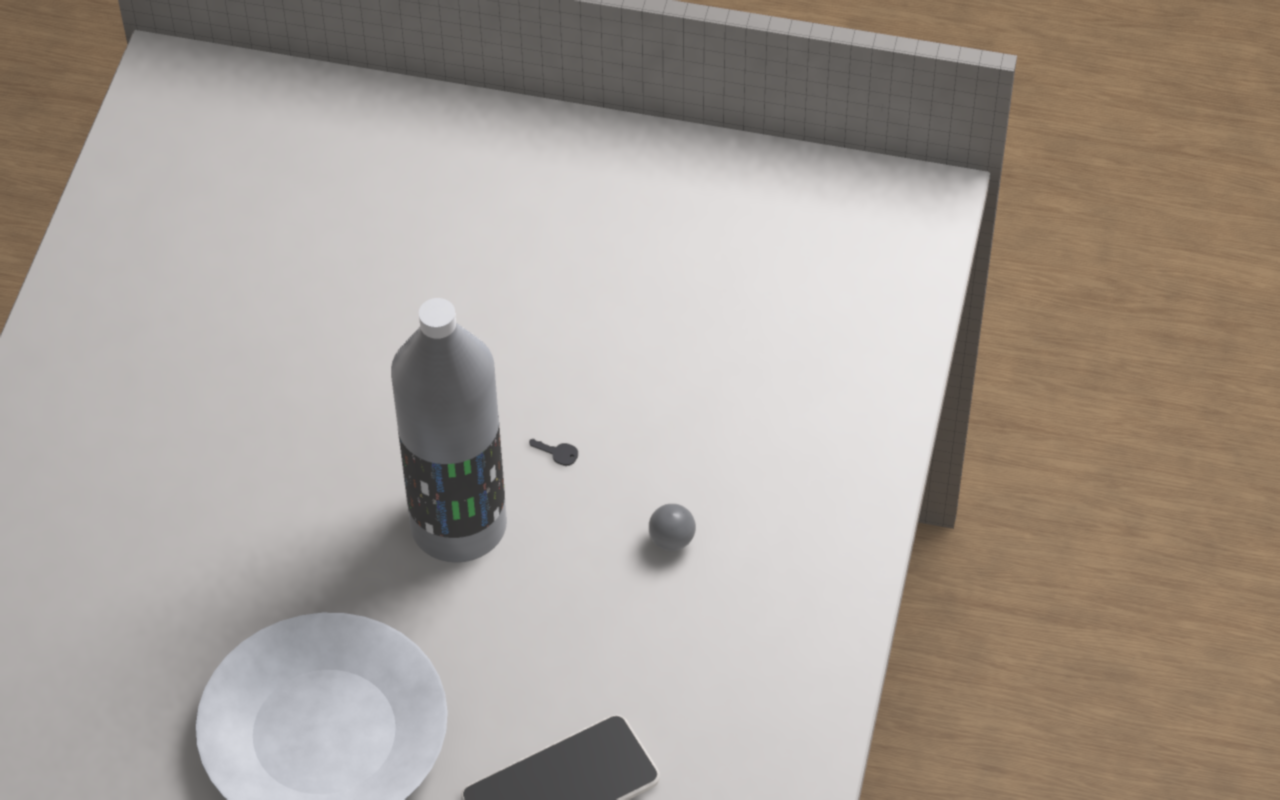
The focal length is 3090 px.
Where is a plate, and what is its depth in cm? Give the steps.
Location: (322, 713)
Edges: (199, 706), (446, 706)
Size in the image = 446 - 199 = 247 px
Actual size ~ 21.3 cm
Depth = focal length * actual size / size in the image = 3090 * 21.3 / 247 = 266.5 cm
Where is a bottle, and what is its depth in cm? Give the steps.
Location: (449, 437)
Edges: (398, 434), (499, 426)
Size in the image = sqrt((499 - 398)**2 + (434 - 426)**2) = 101 px
Actual size ~ 8.7 cm
Depth = focal length * actual size / size in the image = 3090 * 8.7 / 101 = 266.2 cm
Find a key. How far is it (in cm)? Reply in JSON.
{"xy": [558, 452], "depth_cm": 283.8}
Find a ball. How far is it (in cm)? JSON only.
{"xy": [672, 527], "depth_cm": 274.6}
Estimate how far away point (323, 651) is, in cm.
270.8
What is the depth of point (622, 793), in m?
2.624
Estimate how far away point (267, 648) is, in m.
2.701
